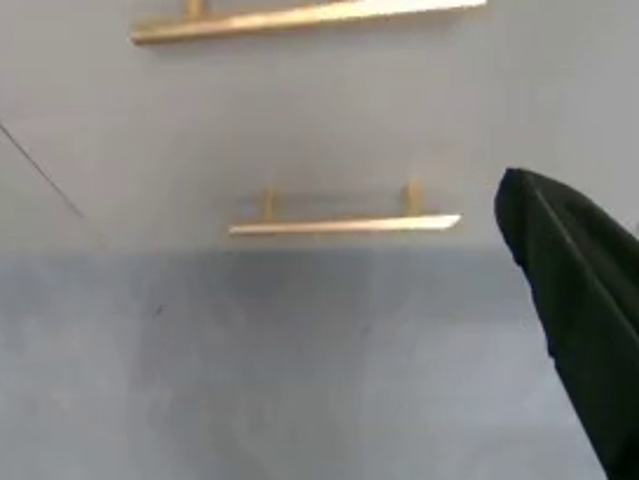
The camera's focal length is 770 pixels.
I'd like the distance from the camera to the point at column 314, row 193.
56.6cm or so.

Estimate the real-world distance between the point at column 136, row 361 and the point at column 534, row 71.
Around 47.1cm, point to point.

How far apart, point to point, are the point at column 314, row 193 and the point at column 389, row 432?
It comes to 26.0cm.

Looking at this photo, what's the depth of the point at column 136, row 361?
That's 73.7cm.

